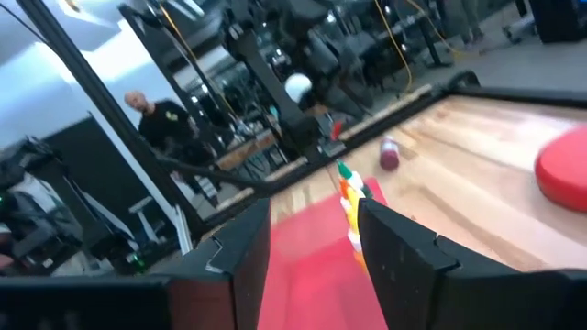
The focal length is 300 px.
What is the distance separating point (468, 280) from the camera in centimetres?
5.5

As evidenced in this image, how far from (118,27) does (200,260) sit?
4.185 meters

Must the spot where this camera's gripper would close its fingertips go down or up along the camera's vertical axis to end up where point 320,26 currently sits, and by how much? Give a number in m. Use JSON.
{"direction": "up", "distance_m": 0.239}

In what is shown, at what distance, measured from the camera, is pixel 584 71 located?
2.200 m

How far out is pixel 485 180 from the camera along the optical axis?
388mm

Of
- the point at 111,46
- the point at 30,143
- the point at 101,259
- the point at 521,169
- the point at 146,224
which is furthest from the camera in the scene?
the point at 111,46

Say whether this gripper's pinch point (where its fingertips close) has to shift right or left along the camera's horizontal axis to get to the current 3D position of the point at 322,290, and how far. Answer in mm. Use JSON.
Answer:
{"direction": "right", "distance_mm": 28}

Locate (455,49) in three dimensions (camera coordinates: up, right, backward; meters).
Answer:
(1.734, 2.491, -4.492)

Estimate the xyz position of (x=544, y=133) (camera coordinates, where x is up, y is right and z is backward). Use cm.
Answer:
(4.1, 34.9, -40.6)

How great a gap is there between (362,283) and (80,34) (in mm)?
4095

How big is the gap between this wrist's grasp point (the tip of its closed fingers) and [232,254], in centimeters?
5.0

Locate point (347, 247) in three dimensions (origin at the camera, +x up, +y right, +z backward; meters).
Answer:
(-0.120, 0.079, -0.423)

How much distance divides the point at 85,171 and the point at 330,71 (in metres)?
3.321

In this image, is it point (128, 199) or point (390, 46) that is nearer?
point (128, 199)

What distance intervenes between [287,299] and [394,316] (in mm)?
344

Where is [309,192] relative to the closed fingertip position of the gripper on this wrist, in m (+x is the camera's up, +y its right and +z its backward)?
(-0.046, 0.030, -0.564)

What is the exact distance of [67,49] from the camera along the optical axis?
66.3cm

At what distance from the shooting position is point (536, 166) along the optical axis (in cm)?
32.7

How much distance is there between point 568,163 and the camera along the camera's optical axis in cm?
29.8

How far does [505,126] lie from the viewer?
47.4cm

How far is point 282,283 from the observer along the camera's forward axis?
429 mm

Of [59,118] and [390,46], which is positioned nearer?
[59,118]

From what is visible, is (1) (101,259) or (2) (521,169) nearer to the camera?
(2) (521,169)

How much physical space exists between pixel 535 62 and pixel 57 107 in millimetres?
4845

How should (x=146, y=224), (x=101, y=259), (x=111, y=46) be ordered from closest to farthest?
(x=101, y=259) → (x=146, y=224) → (x=111, y=46)

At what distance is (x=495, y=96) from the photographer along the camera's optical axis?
57.2 cm

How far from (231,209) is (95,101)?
422 millimetres
